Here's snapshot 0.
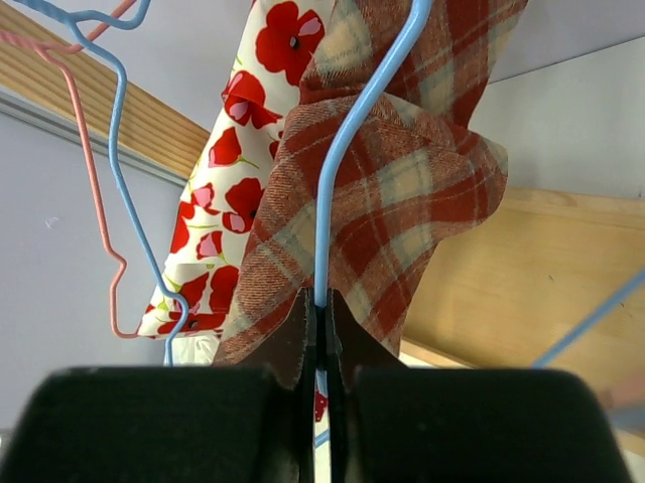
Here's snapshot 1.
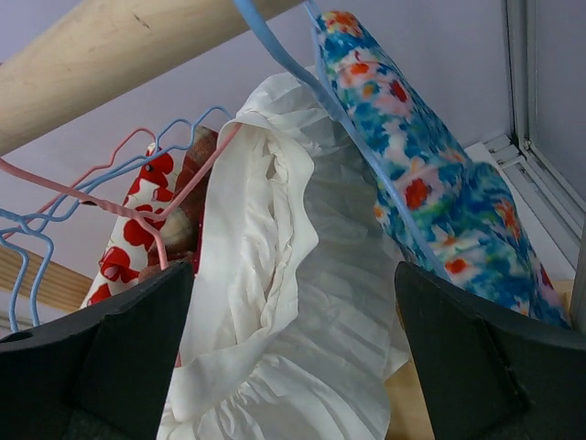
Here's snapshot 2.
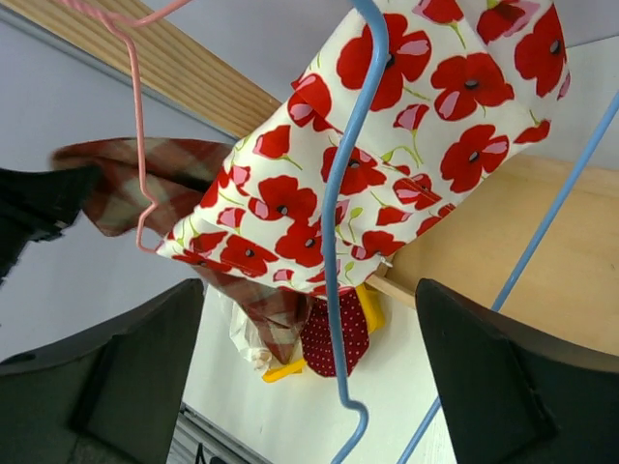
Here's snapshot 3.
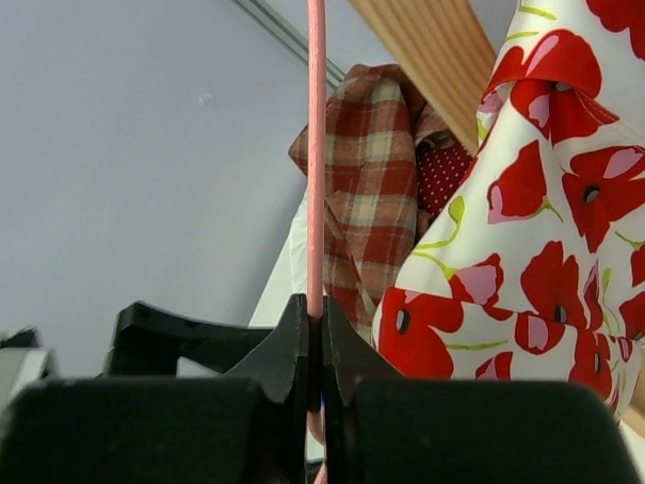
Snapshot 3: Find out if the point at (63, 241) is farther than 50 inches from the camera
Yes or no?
no
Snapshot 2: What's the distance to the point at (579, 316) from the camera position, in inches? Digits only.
16.9
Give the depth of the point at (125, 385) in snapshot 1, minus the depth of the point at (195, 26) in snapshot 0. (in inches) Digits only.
-16.8
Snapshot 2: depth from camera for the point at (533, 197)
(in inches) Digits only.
19.3
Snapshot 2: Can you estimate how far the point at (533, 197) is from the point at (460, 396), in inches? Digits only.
18.3
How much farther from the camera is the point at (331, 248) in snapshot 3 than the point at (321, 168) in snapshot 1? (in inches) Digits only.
12.8
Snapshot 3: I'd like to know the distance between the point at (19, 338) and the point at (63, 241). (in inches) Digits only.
21.2
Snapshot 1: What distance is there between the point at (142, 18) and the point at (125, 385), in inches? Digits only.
4.3
